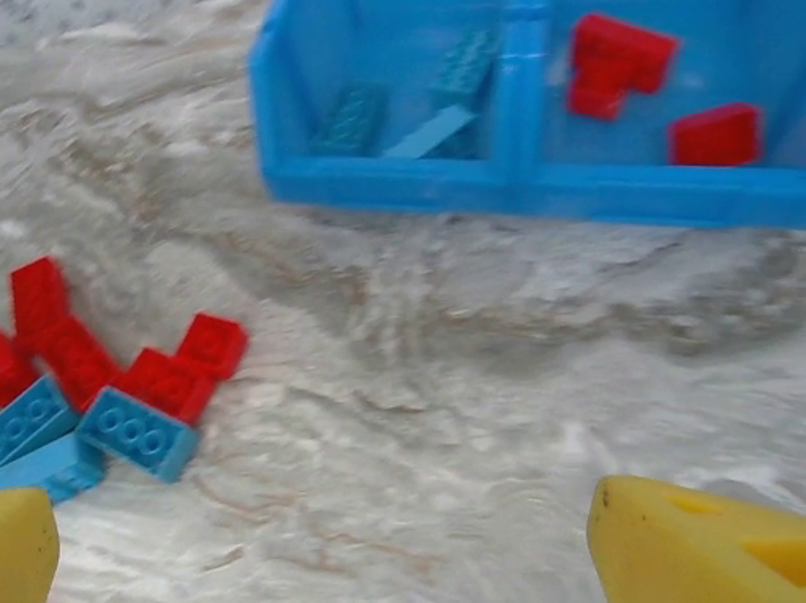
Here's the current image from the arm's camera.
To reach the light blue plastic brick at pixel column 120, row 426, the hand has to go left.
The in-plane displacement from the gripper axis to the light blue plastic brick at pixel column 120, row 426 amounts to 113 mm to the left and 158 mm down.
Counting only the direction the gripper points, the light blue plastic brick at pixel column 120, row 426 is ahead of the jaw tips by 217 mm.
